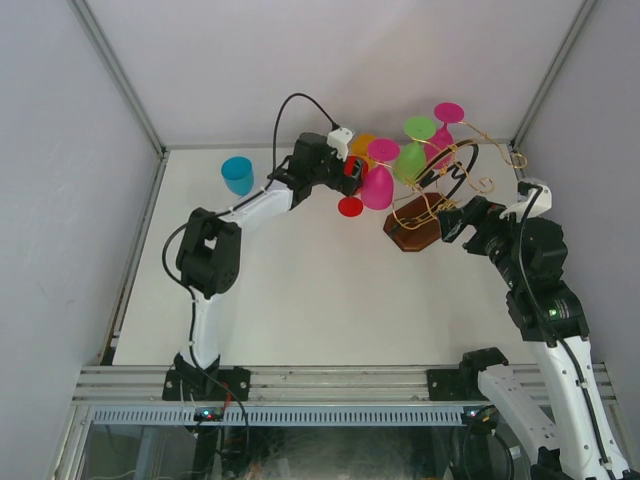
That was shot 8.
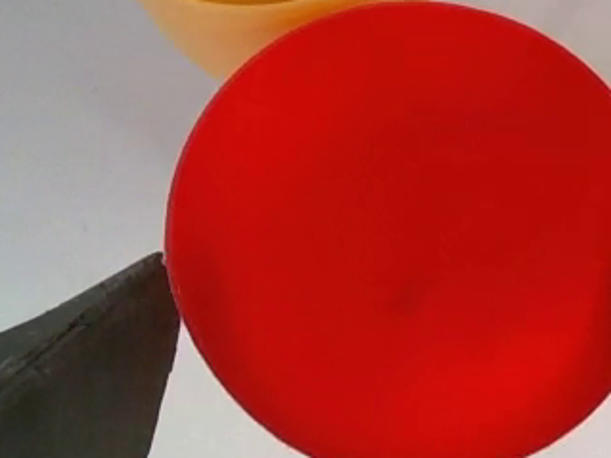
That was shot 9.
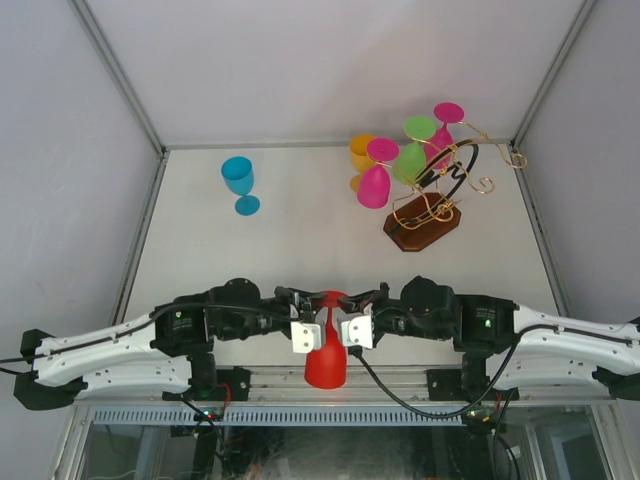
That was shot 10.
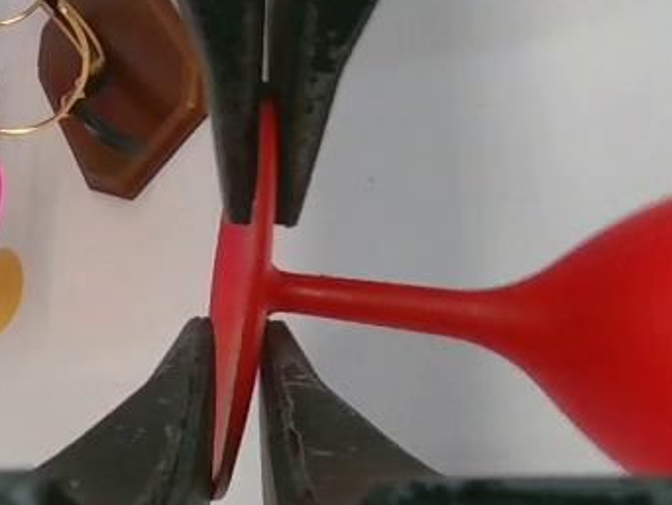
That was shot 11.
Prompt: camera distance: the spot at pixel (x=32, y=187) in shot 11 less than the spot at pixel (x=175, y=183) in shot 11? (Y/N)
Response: N

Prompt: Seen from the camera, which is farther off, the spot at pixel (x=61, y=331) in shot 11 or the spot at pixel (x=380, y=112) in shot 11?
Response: The spot at pixel (x=61, y=331) in shot 11

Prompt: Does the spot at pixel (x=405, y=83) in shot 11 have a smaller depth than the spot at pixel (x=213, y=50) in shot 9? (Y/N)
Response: N

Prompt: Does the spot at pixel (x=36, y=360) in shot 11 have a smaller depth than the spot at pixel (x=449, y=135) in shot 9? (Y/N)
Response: N

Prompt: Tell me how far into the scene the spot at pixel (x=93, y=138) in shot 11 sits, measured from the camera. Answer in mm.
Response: 571 mm

